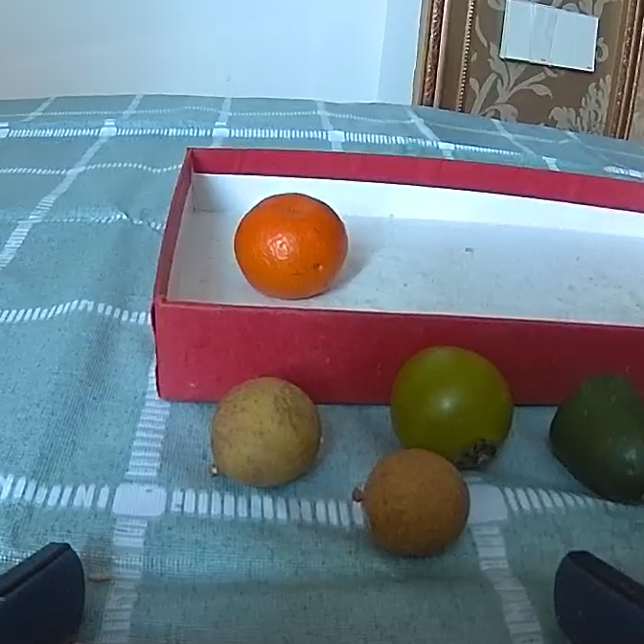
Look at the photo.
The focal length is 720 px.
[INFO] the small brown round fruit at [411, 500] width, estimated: 2.5 cm
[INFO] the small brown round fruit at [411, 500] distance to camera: 16.3 cm
